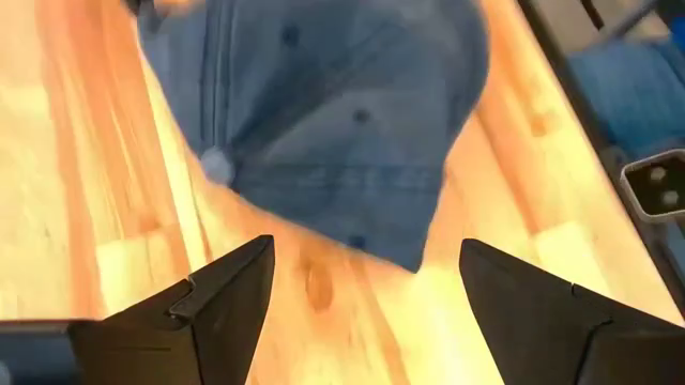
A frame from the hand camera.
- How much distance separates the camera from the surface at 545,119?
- 0.283 meters
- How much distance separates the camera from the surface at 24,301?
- 0.174 meters
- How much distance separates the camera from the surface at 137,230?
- 0.194 meters
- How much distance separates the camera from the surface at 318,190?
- 0.168 meters
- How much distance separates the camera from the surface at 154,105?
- 0.217 meters
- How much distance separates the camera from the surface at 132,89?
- 0.217 meters
